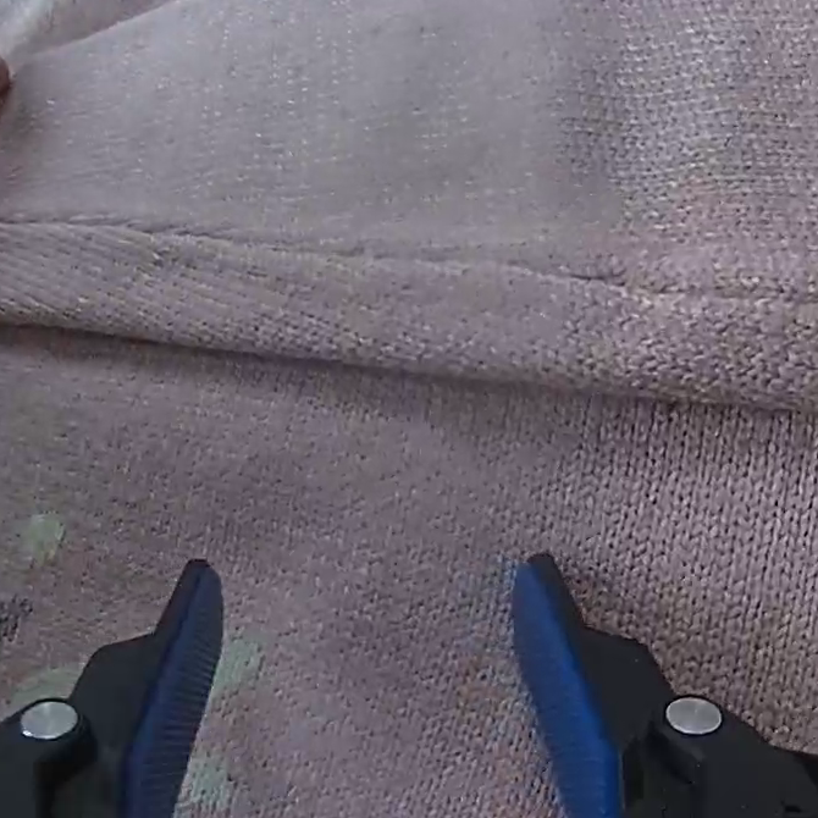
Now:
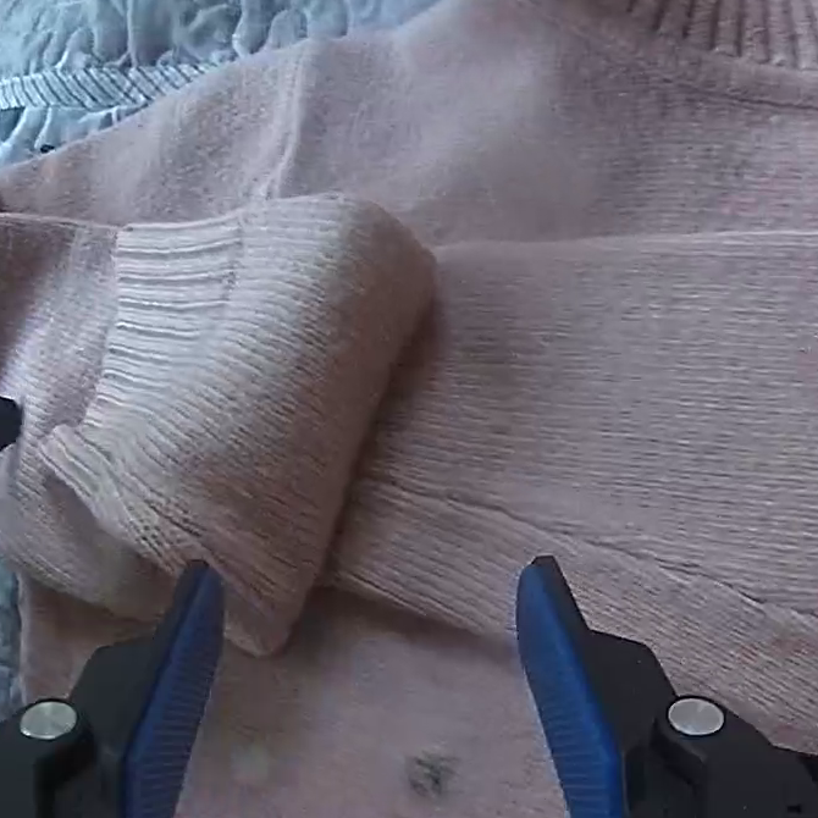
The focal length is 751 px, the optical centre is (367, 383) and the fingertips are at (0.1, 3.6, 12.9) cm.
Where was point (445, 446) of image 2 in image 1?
out of view
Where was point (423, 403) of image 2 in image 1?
out of view
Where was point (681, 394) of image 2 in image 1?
[129, 106]
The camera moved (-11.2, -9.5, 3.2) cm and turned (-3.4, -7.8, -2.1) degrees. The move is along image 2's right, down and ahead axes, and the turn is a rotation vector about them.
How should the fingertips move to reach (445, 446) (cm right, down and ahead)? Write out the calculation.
In image 1: out of view, so can't triangulate
Depth ≈ 19.2 cm
Right of the camera = (x - centre x) · depth / focal length = (445 - 367) · 19.2 / 751 = 2.0 cm
Down from the camera = (y - centre y) · depth / focal length = (446 - 383) · 19.2 / 751 = 1.6 cm
From the fingertips = (right, down, depth) - fingertips = (2.0, 1.6, 19.2) - (0.1, 3.6, 12.9) = (1.9, -2.0, 6.3) cm
Between the fingers? no
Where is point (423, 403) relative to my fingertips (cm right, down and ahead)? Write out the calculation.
In image 1: out of view, so can't triangulate
Depth ≈ 19.8 cm
Right of the camera = (x - centre x) · depth / focal length = (423 - 367) · 19.8 / 751 = 1.5 cm
Down from the camera = (y - centre y) · depth / focal length = (403 - 383) · 19.8 / 751 = 0.5 cm
From the fingertips = (right, down, depth) - fingertips = (1.5, 0.5, 19.8) - (0.1, 3.6, 12.9) = (1.4, -3.1, 6.9) cm
Between the fingers? no
